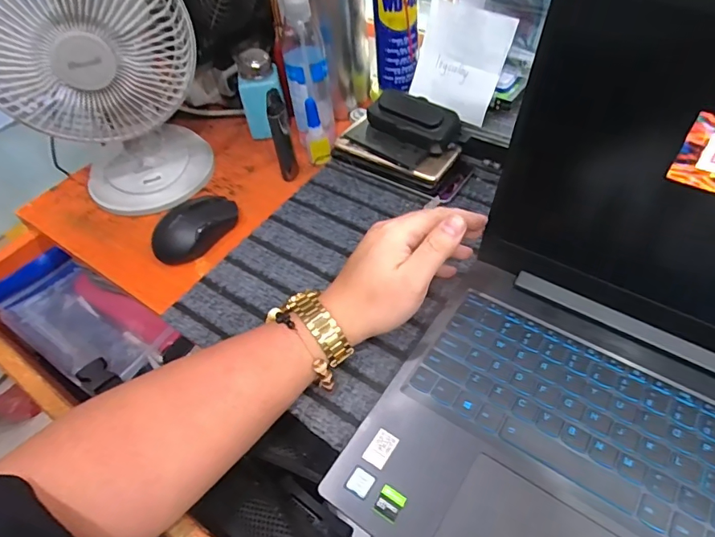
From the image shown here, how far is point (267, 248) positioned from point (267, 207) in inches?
3.24

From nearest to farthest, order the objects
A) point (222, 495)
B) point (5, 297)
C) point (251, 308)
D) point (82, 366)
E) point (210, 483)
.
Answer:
point (210, 483) → point (222, 495) → point (251, 308) → point (82, 366) → point (5, 297)

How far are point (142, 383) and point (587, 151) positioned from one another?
2.168ft

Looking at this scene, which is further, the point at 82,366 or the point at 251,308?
the point at 82,366

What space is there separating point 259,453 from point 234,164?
1.224ft

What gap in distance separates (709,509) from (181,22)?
59.6 cm

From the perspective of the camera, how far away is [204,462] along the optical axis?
1.049ft

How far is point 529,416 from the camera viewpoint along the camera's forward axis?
1.149 ft

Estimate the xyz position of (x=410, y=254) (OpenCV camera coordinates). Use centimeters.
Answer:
(4.2, -1.1, 36.9)

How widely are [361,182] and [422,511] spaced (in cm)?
36.4

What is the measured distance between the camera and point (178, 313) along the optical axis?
463mm

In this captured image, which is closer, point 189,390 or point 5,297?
point 189,390

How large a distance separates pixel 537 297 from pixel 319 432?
223mm

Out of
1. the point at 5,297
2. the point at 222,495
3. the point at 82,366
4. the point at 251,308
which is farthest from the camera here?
the point at 5,297

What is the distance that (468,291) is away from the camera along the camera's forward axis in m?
0.42

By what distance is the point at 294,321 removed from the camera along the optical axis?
36.8 centimetres

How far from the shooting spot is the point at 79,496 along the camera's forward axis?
288mm

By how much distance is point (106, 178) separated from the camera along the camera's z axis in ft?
1.89

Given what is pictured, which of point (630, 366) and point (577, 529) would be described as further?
point (630, 366)

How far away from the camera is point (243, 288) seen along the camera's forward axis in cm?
47.1

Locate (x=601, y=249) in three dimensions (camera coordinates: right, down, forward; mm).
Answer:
(387, -30, 743)

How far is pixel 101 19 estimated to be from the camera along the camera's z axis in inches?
17.05

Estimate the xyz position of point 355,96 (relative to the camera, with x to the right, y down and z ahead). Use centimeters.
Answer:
(-0.3, -24.0, 65.4)
